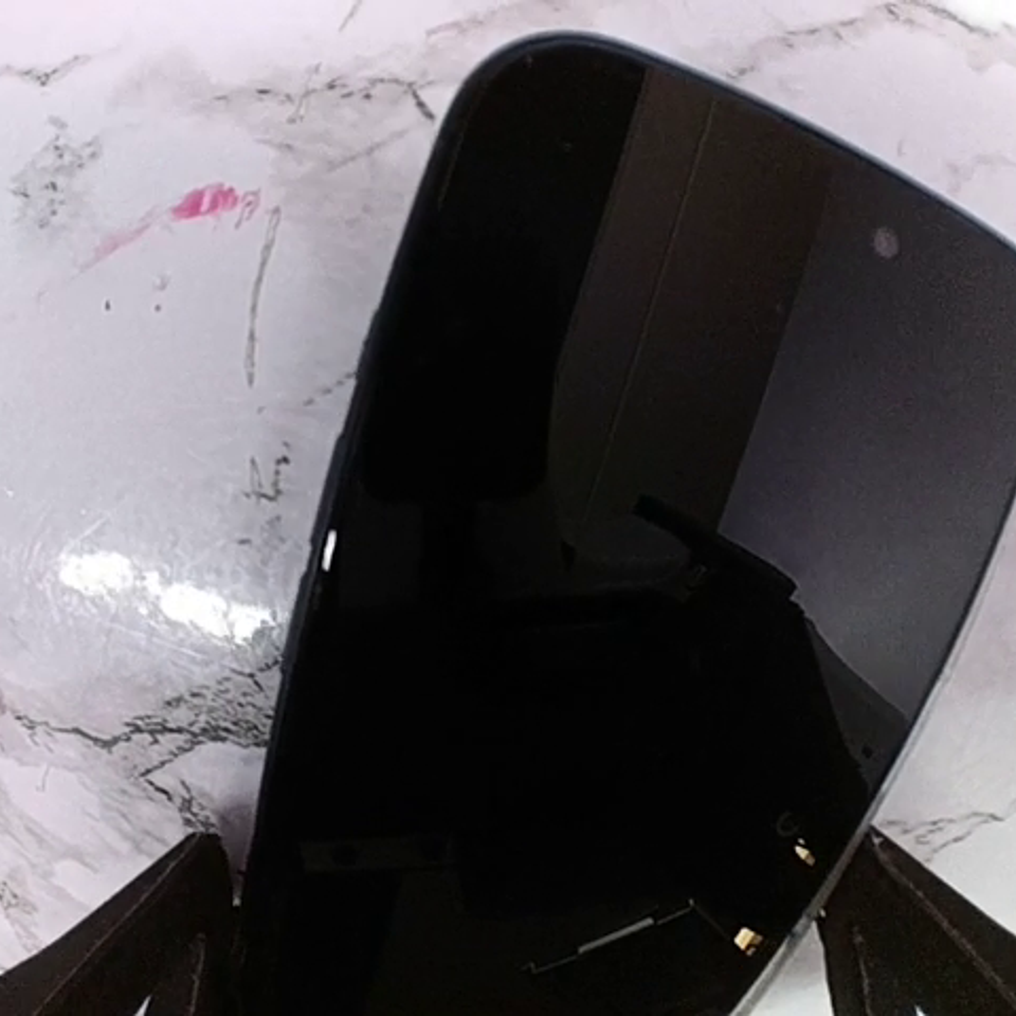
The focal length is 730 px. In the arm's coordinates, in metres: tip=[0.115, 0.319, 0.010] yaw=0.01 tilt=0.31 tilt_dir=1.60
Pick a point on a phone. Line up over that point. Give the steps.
Phone: at (693, 422)
Where the gripper would land: (530, 873)
Gap right in the picture ≈ 0.020 m
Gap up in the picture ≈ 0.062 m
Picture right, in the arm's axes = (cos(yaw), sin(yaw)) = (cos(0.01), sin(0.01)) = (1.000, 0.010)
Picture up, in the arm's axes = (-sin(yaw), cos(yaw)) = (-0.010, 1.000)
Move = gap right * picture right + gap up * picture up = 0.020 * (1.000, 0.010) + 0.062 * (-0.010, 1.000) = (0.019, 0.062) m
Goal = tip + move = (0.115, 0.319) + (0.019, 0.062) = (0.134, 0.381) m
Length of the move = sqrt(0.019^2 + 0.062^2) = 0.065 m
Already lined up (within 0.02 m)? 0.065 >= 0.02, so no
